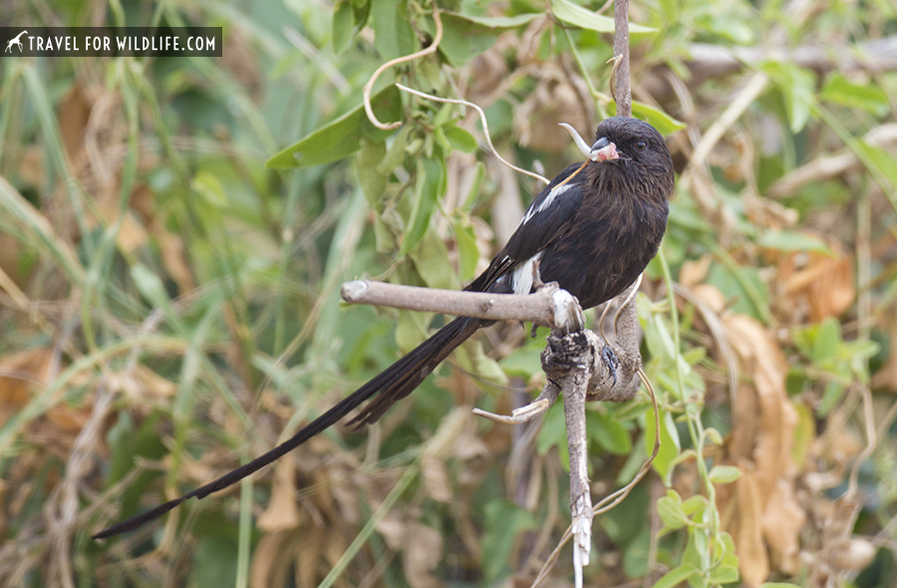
Q: Depth-wise, how much farther is the spot at (525, 490) than the black and white bird at (552, 232) (millimeters)?
A: The distance from the camera to the spot at (525, 490) exceeds that to the black and white bird at (552, 232) by 153 mm.
Q: Less than 300 mm from the camera: is that where the pale object in beak at (596, 148) is? (yes/no)
A: no
Q: Tell me how far into the scene the spot at (416, 13) sits, measured from the camera. Give it in millimeters.
A: Seen from the camera, the spot at (416, 13) lies at a depth of 634 mm.
Q: Does the spot at (855, 58) lie beyond 400 mm of the camera? (yes/no)
A: yes
Q: Guess how far the spot at (369, 12) is from the lens. Give it in millimeters.
A: The distance between the lens and the spot at (369, 12) is 646 mm.
Q: So how far is the spot at (525, 490) from the pale object in beak at (596, 148) (millimeters)?
A: The 3D distance between the spot at (525, 490) and the pale object in beak at (596, 148) comes to 300 mm.
Q: Quick check: how far is the black and white bird at (552, 232) from the spot at (416, 13) (millimeters)?
A: Measured point to point, the black and white bird at (552, 232) and the spot at (416, 13) are 149 mm apart.
Q: What's the distance between the spot at (855, 58) and the spot at (369, 12) (millimeters)?
A: The 3D distance between the spot at (855, 58) and the spot at (369, 12) comes to 507 mm.
